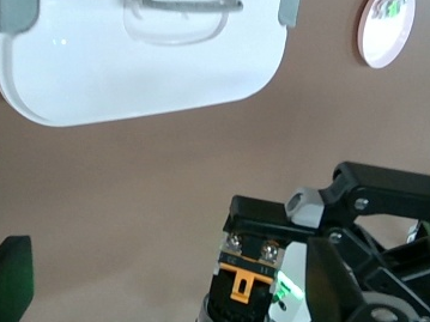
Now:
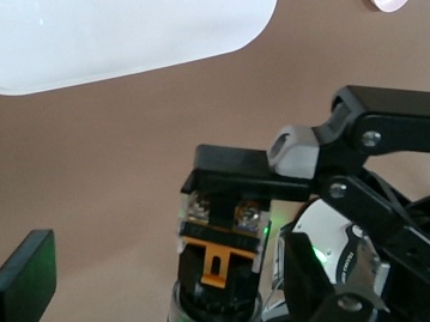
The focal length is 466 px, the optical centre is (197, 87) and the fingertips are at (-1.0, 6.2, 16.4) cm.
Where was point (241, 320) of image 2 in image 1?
out of view
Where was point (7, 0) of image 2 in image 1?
[63, 47]
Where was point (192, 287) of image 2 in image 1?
[221, 301]
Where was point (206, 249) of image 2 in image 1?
[236, 273]
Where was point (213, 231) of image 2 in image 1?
[244, 261]
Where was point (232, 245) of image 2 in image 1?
[257, 272]
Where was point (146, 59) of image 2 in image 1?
[168, 102]
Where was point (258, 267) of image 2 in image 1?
[273, 290]
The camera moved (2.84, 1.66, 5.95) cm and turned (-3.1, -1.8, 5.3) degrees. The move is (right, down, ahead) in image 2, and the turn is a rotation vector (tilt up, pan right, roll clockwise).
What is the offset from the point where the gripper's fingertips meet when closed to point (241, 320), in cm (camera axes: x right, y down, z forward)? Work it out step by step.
Match in image 1: out of view, so can't triangulate
Depth ~ 16.0 cm
Right of the camera = (x - centre x) * depth / focal length = (241 - 197) * 16.0 / 466 = 1.5 cm
Down from the camera = (y - centre y) * depth / focal length = (320 - 87) * 16.0 / 466 = 8.0 cm
Offset = (right, down, depth) - fingertips = (1.5, 8.0, 16.0) - (-1.0, 6.2, 16.4) = (2.5, 1.8, -0.4) cm
Would the fingertips close on that exact spot? no
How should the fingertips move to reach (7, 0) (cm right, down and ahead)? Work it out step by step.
Match in image 1: (63, 47)
Lens distortion: small
With the camera's turn undone = (63, 47) rotated by (3.1, 1.8, -5.3) degrees = (74, 34)
Parallax in x = 74 - 7 = 67 px
Pixels from centre = 74 - 197 = -123 px
Depth = (focal length * move right - pixels from centre * move ahead) / parallax = (466 * 2.84 - (-123) * 5.95) / 67 = (1323.44 - (-731.85)) / 67 = 2055.29 / 67 = 30.7 cm
Right of the camera ~ -12.6 cm
Down from the camera ~ -5.8 cm
Offset = (right, down, depth) - fingertips = (-12.6, -5.8, 30.7) - (-1.0, 6.2, 16.4) = (-11.6, -12.0, 14.3) cm
Would the fingertips close on that exact spot? no
